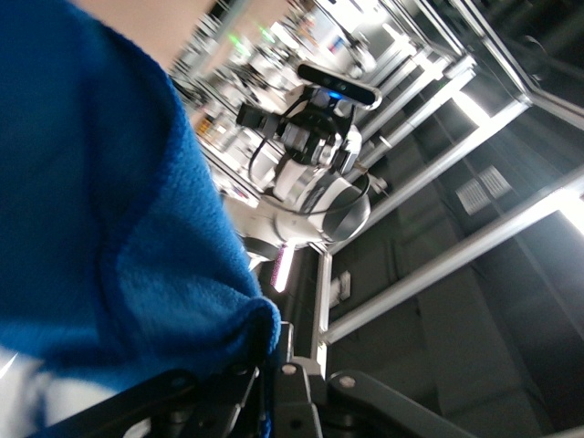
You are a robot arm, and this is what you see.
Measure the straight-line distance from pixel (277,391) to the towel at pixel (100,228). Use mm.
approx. 77 mm
Estimate how far from the lens the towel at pixel (100,228) is. Use mm.
approx. 117 mm
Estimate the camera's range to pixel (14,350). Use mm.
approx. 121 mm
Where along the depth axis is pixel (1,245), counting from the camera? Use mm.
approx. 112 mm
Please compute the straight-line distance between pixel (14,350) and pixel (114,276). Use mm.
approx. 47 mm
Guess how far pixel (114,276) is from the lens. Use mm.
approx. 115 mm
